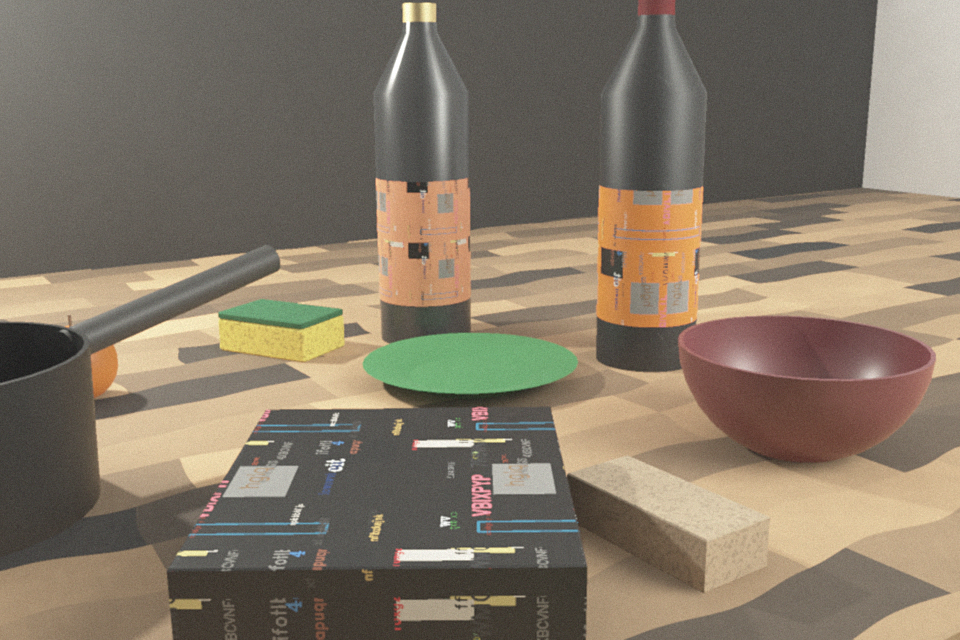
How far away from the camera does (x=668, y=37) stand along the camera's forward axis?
818 mm

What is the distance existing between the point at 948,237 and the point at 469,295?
924mm

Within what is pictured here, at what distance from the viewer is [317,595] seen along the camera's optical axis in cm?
40.7

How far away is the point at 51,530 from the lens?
56.2cm

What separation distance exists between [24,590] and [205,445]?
0.204m

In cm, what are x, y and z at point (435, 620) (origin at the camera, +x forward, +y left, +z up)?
(41.0, 1.8, -12.3)

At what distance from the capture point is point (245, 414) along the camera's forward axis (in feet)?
2.502

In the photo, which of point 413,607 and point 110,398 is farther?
point 110,398

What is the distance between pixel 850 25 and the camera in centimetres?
205.6

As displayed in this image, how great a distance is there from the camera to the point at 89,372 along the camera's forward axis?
59.5 cm

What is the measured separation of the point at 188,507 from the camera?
600 millimetres

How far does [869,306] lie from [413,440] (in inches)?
28.35

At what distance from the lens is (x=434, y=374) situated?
0.846 meters

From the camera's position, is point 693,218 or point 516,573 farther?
point 693,218

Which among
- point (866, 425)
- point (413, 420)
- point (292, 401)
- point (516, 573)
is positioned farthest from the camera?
point (292, 401)

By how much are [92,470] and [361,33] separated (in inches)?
40.16

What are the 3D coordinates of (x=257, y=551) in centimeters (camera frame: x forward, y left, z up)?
(41.8, 9.3, -9.6)
